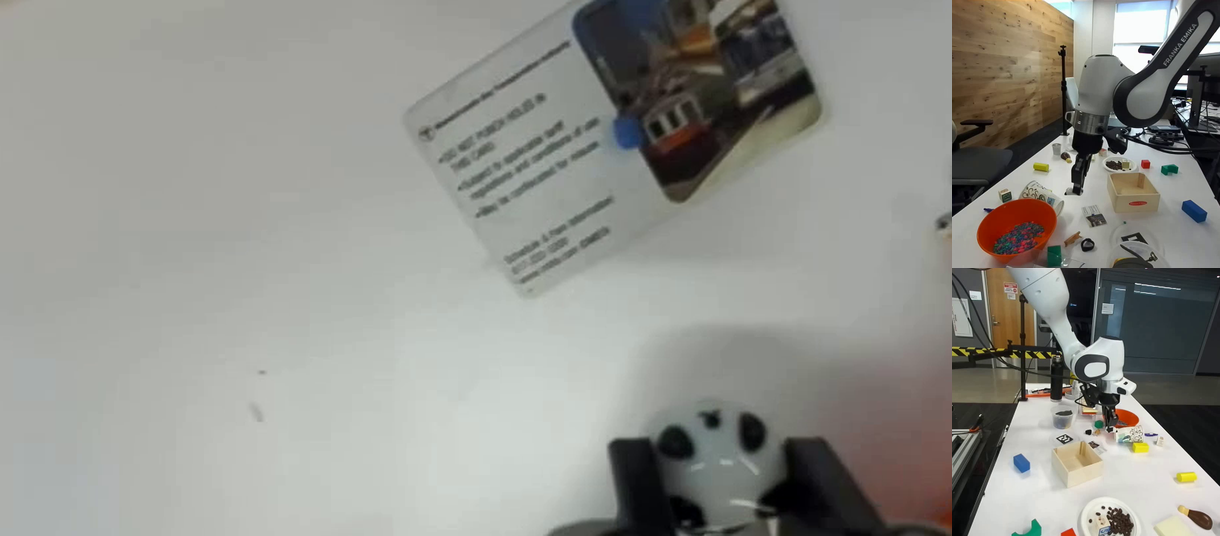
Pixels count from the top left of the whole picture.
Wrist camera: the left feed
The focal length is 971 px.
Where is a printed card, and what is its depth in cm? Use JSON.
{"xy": [622, 105], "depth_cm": 22.1}
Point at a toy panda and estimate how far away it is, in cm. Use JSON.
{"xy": [721, 477], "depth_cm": 15.9}
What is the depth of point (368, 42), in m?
0.211
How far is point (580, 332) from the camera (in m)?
0.248
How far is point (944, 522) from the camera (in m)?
0.284
